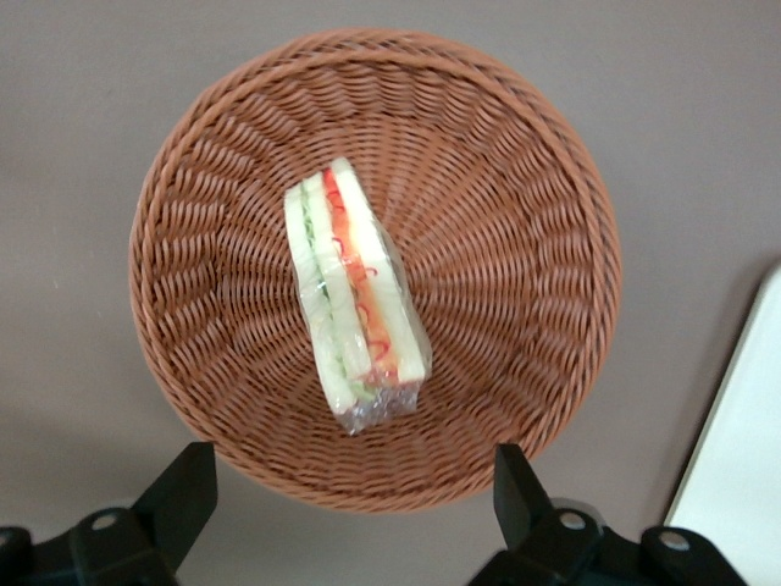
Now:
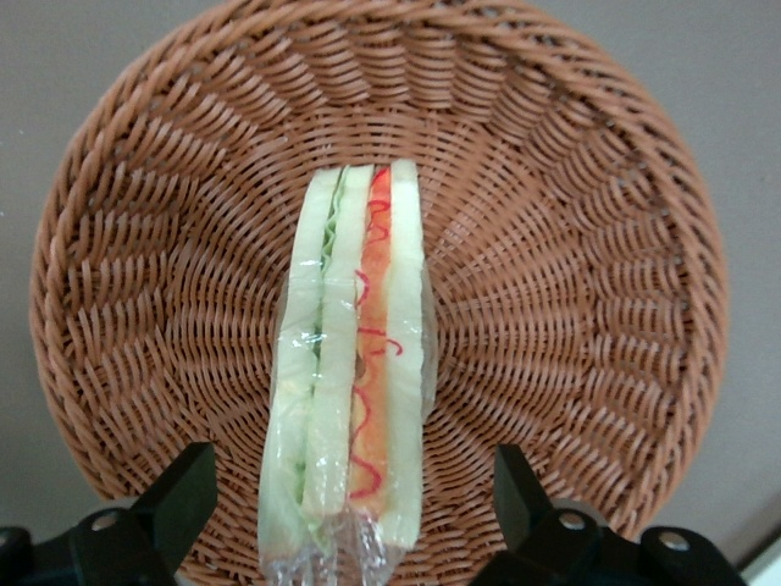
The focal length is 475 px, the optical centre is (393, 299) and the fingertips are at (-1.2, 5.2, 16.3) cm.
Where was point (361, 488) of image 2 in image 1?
[379, 353]
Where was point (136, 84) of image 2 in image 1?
[154, 185]
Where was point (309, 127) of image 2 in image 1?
[270, 166]
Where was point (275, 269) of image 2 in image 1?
[287, 269]
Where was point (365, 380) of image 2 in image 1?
[360, 297]
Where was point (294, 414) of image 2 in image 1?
[324, 330]
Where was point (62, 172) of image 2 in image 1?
[133, 258]
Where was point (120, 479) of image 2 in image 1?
[244, 451]
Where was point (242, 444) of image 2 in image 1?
[318, 405]
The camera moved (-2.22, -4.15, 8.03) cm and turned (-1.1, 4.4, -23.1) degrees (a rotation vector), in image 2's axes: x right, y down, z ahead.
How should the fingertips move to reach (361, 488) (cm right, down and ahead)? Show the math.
Same point in image 1: (379, 353)
Lens distortion: small
Corrected for the turn = (379, 353) rotated by (1.1, -4.4, 23.1) degrees = (325, 327)
Parallax in y = 327 − 488 = -161 px
Pixels from centre = 327 − 299 = 28 px
Depth = (focal length × move down − pixels from centre × move ahead) / parallax = (475 × (-4.15) − 28 × 8.03) / (-161) = (-1971.25 − 224.84) / (-161) = -2196.09 / (-161) = 13.6 cm
Right of the camera = (x − centre x) × depth / focal length = (361 − 393) × 13.6 / 475 = -0.9 cm
Down from the camera = (y − centre y) × depth / focal length = (488 − 299) × 13.6 / 475 = 5.4 cm
From the fingertips = (right, down, depth) − fingertips = (-0.9, 5.4, 13.6) − (-1.2, 5.2, 16.3) = (0.3, 0.2, -2.7) cm
Would closing now pinch that exact spot? maybe
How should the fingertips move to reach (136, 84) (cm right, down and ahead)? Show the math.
Same point in image 1: (154, 185)
Lens distortion: small
Corrected for the turn = (154, 185) rotated by (1.1, -4.4, 23.1) degrees = (176, 75)
Parallax in x = 176 − 136 = 40 px
Pixels from centre = 176 − 393 = -217 px
Depth = (focal length × move right − pixels from centre × move ahead) / parallax = (475 × (-2.22) − (-217) × 8.03) / 40 = (-1054.5 − (-1742.51)) / 40 = 688.01 / 40 = 17.2 cm
Right of the camera = (x − centre x) × depth / focal length = (136 − 393) × 17.2 / 475 = -9.3 cm
Down from the camera = (y − centre y) × depth / focal length = (84 − 299) × 17.2 / 475 = -7.8 cm
From the fingertips = (right, down, depth) − fingertips = (-9.3, -7.8, 17.2) − (-1.2, 5.2, 16.3) = (-8.1, -13.0, 0.9) cm
Would closing now pinch that exact spot? no
